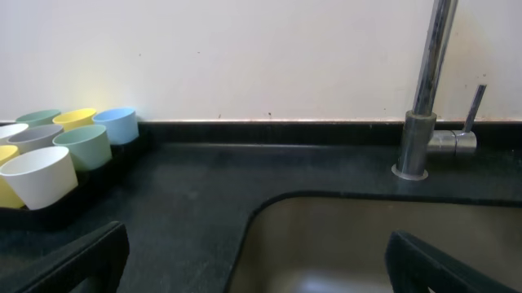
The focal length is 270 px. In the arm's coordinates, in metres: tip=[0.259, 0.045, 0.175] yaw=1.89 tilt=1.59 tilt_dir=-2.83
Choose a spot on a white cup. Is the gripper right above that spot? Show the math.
White cup: at (38, 174)
Going straight down, the gripper lands: below the image
Error right in the image ≈ -0.288 m
Error up in the image ≈ 0.199 m
Image right, in the arm's axes = (cos(yaw), sin(yaw)) = (cos(1.89), sin(1.89)) = (-0.314, 0.949)
Image up, in the arm's axes = (-sin(yaw), cos(yaw)) = (-0.949, -0.314)
Move = error right × image right + error up × image up = -0.288 × (-0.314, 0.949) + 0.199 × (-0.949, -0.314) = (-0.098, -0.336) m
New position = tip + move = (0.259, 0.045) + (-0.098, -0.336) = (0.161, -0.291) m
Distance to move = √((-0.098)² + (-0.336)²) = 0.350 m
Lined up (within 0.02 m)? 0.350 ≥ 0.02, so no
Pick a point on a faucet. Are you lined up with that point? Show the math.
Faucet: at (422, 141)
Going straight down, the gripper lands: below the image
Error right in the image ≈ 0.207 m
Error up in the image ≈ 0.255 m
Image right, in the arm's axes = (cos(yaw), sin(yaw)) = (cos(1.89), sin(1.89)) = (-0.314, 0.949)
Image up, in the arm's axes = (-sin(yaw), cos(yaw)) = (-0.949, -0.314)
Move = error right × image right + error up × image up = 0.207 × (-0.314, 0.949) + 0.255 × (-0.949, -0.314) = (-0.307, 0.116) m
New position = tip + move = (0.259, 0.045) + (-0.307, 0.116) = (-0.048, 0.161) m
Distance to move = √((-0.307)² + 0.116²) = 0.328 m
Lined up (within 0.02 m)? 0.328 ≥ 0.02, so no
